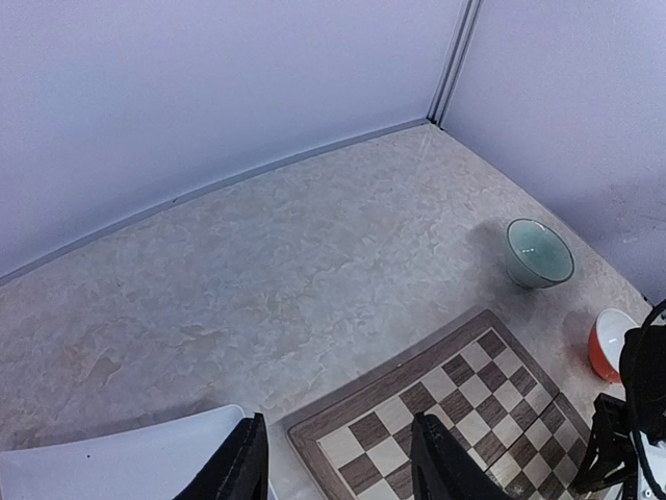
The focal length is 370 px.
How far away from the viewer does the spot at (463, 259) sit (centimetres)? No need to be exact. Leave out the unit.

52

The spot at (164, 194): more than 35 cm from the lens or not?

Yes

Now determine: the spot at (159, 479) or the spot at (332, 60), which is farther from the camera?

spot at (332, 60)

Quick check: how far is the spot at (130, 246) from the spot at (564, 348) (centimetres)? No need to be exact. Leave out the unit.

61

